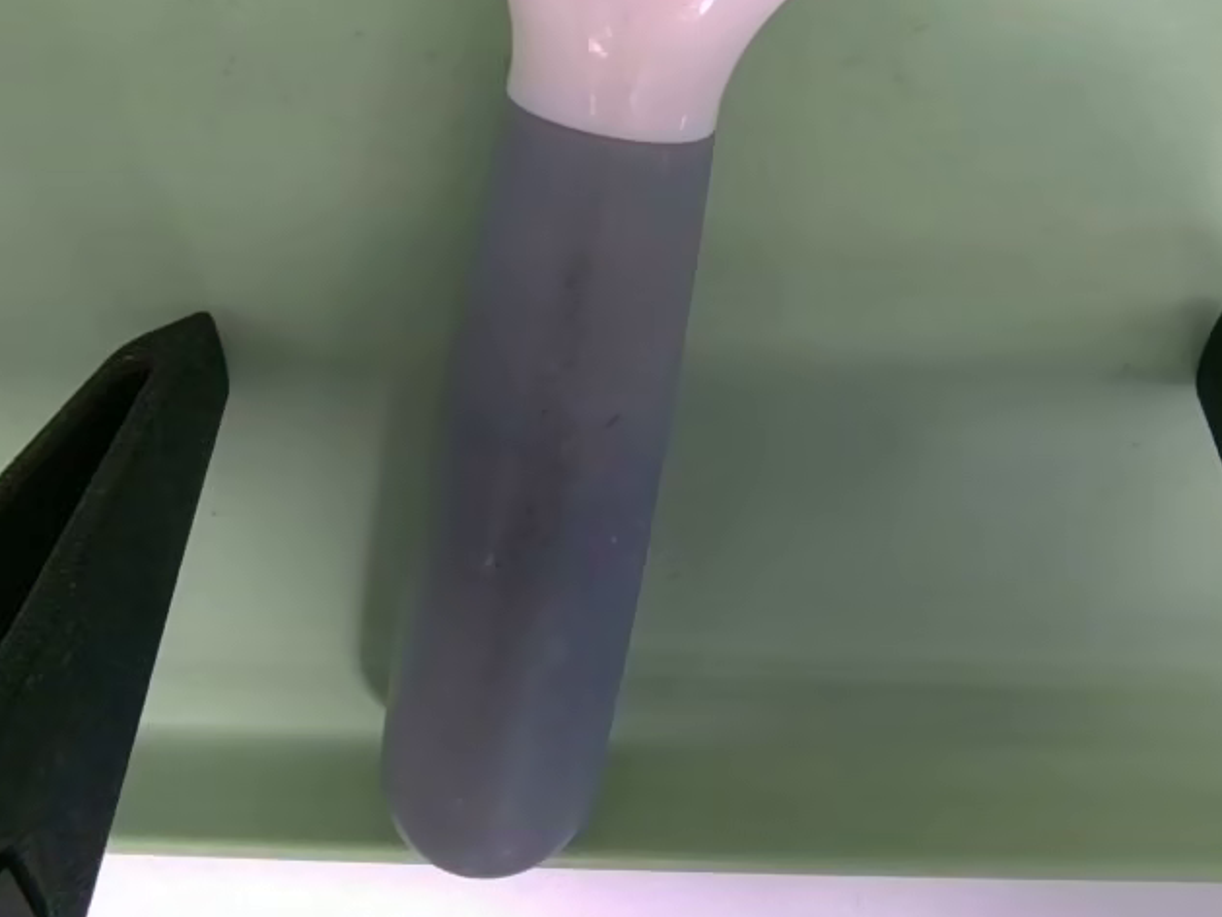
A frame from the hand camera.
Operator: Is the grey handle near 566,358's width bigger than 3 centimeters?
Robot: no
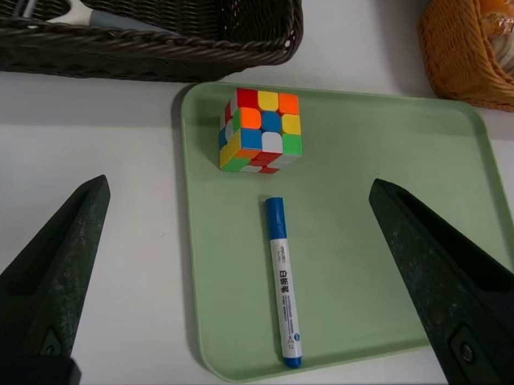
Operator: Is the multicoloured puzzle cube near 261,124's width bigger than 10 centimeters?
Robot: no
